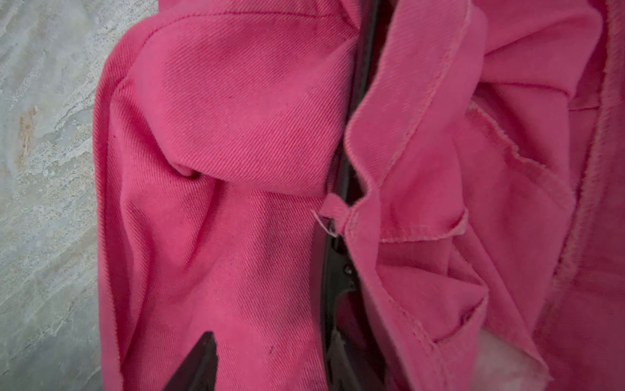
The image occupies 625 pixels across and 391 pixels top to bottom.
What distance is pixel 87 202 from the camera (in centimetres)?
19.2

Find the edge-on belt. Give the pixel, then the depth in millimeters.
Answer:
[346,170], 94 millimeters

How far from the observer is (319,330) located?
0.316 feet

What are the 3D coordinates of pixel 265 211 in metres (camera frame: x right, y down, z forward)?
(-0.026, 0.008, 0.131)

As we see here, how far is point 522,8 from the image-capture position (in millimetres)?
131

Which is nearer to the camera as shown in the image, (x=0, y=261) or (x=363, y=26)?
(x=363, y=26)

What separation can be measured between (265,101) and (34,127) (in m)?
0.270

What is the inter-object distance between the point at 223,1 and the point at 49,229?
23.2 centimetres

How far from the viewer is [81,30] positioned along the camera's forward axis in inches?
9.00

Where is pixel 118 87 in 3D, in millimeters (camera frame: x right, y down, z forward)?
(-109, -56, 129)

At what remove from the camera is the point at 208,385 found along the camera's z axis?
0.219 feet

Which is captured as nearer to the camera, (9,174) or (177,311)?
(177,311)

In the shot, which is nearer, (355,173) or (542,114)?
(355,173)

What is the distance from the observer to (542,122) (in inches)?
5.06

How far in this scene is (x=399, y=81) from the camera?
0.302ft

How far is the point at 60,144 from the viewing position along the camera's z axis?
0.669ft

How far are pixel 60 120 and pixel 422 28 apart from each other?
299 millimetres

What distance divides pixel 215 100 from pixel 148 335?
146 millimetres

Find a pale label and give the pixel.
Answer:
[507,378]
